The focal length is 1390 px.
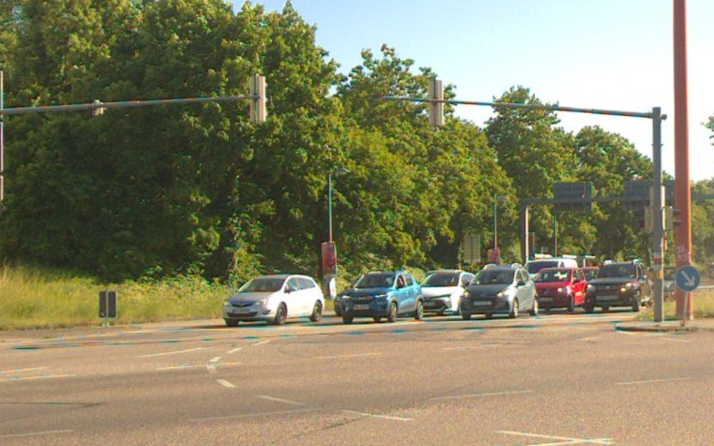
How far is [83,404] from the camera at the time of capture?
1594 cm

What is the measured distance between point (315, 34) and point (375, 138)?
35.1 ft

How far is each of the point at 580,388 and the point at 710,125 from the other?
5743cm

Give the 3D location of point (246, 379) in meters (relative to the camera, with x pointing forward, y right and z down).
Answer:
(19.01, -1.46, 2.00)

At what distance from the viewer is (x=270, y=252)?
67.3 m

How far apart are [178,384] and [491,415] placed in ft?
20.0

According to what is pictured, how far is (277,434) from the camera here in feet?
40.5

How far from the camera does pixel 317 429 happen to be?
501 inches

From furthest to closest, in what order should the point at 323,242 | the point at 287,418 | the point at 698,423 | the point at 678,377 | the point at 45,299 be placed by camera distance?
the point at 323,242 → the point at 45,299 → the point at 678,377 → the point at 287,418 → the point at 698,423

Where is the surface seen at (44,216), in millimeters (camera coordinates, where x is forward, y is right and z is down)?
(57092, -12197, -202)

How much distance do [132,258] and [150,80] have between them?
23.3ft

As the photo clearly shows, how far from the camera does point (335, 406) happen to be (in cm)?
1492

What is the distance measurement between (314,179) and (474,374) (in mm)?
48924

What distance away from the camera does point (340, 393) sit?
16363 mm

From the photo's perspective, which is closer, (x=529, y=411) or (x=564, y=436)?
(x=564, y=436)

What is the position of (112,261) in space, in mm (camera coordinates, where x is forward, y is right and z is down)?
(57374, -9657, 1473)

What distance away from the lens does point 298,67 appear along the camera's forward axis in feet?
194

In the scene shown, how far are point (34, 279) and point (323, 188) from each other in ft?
58.4

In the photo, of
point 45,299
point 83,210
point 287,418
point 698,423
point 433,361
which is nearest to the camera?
point 698,423

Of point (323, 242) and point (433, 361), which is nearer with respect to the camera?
point (433, 361)

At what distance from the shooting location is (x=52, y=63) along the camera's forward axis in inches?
3006

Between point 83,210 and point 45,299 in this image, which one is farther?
point 83,210

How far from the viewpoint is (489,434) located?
12.1 metres
